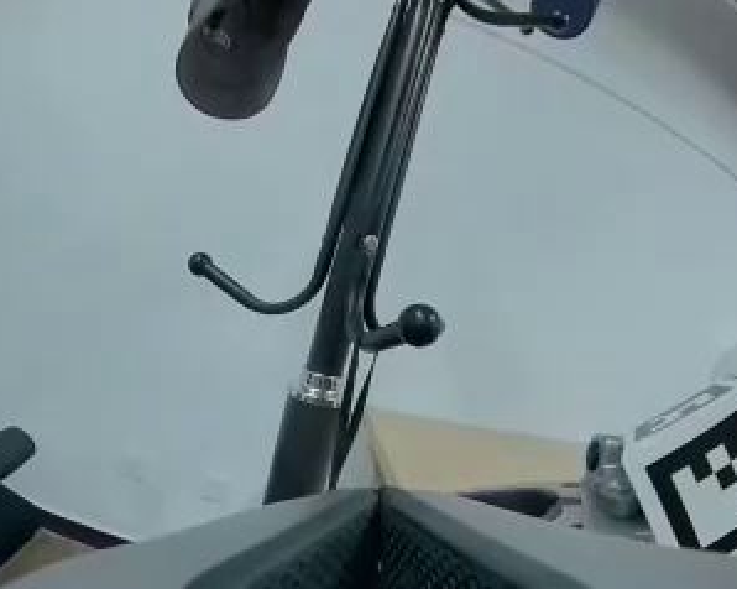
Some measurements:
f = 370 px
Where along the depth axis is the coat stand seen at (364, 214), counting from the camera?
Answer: The coat stand seen at (364, 214) has a depth from the camera of 30 centimetres.
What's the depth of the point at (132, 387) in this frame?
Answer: The distance from the camera to the point at (132, 387) is 106 centimetres.
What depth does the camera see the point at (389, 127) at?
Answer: The point at (389, 127) is at a depth of 30 centimetres.
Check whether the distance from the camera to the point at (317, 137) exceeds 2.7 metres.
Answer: No
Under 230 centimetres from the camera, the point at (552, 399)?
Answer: Yes
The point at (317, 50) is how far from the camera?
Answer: The distance from the camera to the point at (317, 50) is 120 centimetres.
